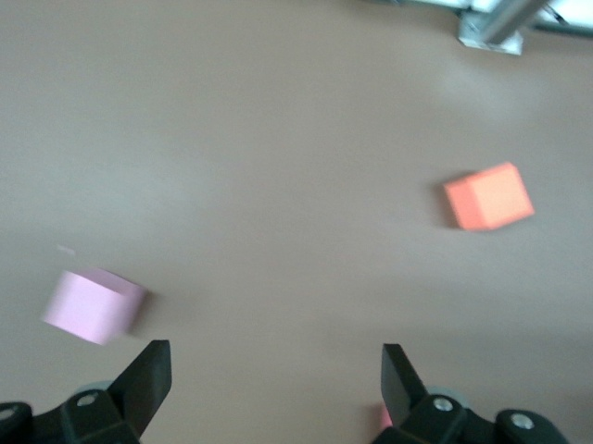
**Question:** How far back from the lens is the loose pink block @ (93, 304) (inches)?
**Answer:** 15.8 inches

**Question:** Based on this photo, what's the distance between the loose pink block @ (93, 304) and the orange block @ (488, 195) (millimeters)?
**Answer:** 477 millimeters

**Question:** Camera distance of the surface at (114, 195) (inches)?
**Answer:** 18.3 inches

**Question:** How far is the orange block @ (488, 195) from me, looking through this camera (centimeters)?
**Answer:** 42.7 centimeters

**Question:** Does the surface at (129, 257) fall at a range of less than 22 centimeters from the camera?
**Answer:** No

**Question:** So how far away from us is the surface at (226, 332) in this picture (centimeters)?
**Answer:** 46.4 centimeters

